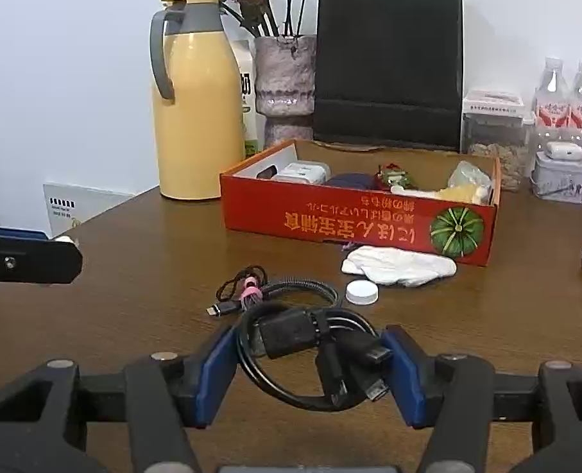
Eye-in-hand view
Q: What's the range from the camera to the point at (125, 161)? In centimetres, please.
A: 120.9
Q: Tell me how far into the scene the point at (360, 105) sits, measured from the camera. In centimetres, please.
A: 78.8
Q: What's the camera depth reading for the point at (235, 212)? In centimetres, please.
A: 58.5
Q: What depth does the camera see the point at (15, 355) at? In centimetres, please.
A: 36.0
